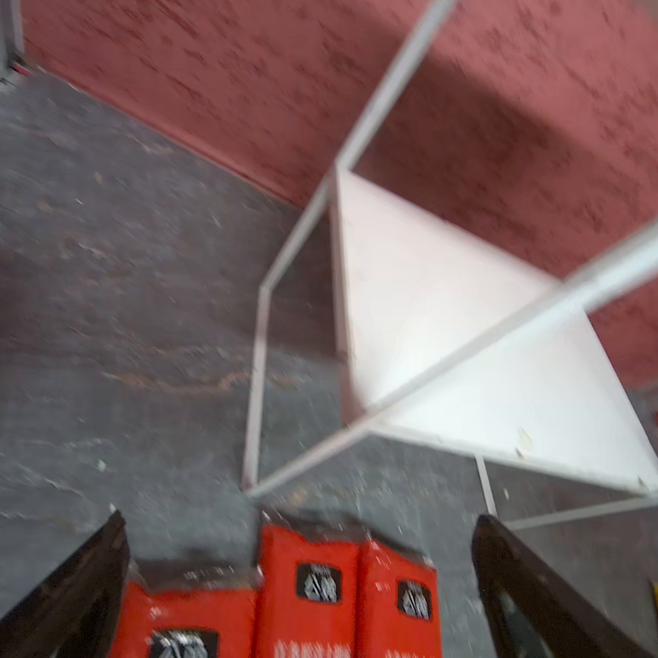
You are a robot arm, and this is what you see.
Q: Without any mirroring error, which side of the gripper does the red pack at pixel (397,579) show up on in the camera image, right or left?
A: right
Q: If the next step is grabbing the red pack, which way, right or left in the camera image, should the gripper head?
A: right
